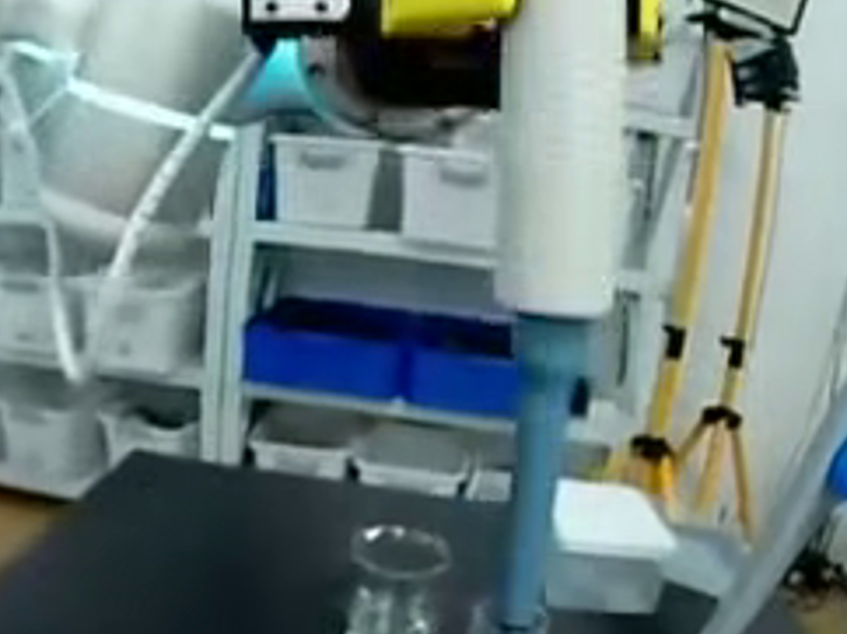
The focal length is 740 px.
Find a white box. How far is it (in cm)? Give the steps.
Pixel: (327, 180)
Edges: (278, 182), (376, 182)
Apparent span = 376 - 278 = 98 px
Physical span ≈ 25.3 cm
Distance = focal length × physical span / apparent span = 740 × 25.3 / 98 = 191.0 cm
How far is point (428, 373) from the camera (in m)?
1.854
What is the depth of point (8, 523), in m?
2.147
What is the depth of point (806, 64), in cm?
192.2
